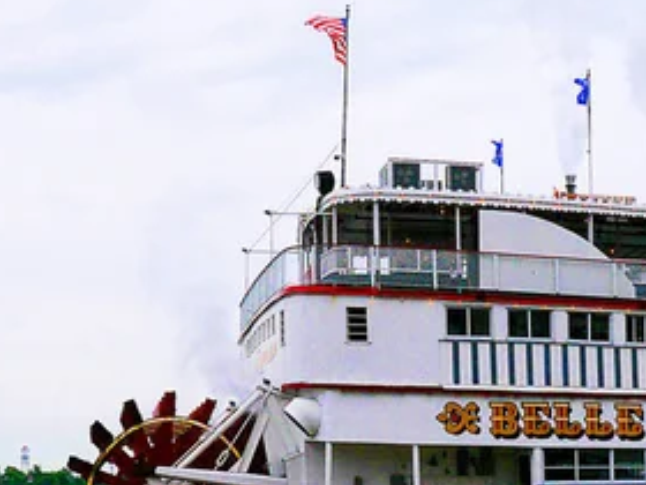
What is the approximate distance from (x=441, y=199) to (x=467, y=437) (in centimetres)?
404

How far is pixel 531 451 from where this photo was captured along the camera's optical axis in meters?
25.5

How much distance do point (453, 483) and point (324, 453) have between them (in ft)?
8.90

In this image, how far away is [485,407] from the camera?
25216 millimetres

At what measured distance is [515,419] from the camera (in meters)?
25.4

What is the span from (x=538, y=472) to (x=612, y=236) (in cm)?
508

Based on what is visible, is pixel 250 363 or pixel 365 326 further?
pixel 250 363

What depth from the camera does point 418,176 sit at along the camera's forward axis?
2622cm

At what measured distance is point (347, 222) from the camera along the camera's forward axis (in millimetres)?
26873

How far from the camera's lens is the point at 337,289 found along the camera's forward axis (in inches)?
964

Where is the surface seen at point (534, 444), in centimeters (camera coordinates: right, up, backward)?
(357, -342, -2540)

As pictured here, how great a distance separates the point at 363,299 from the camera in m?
24.6

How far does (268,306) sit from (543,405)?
16.8ft

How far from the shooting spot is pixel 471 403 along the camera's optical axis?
25131mm

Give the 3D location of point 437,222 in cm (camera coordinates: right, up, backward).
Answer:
(205, 35, -2691)

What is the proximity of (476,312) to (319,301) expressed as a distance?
2957 mm

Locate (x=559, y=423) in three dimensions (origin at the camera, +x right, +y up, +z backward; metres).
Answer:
(4.05, -3.10, -25.70)

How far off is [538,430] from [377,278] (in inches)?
151

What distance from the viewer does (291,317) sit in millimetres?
24545
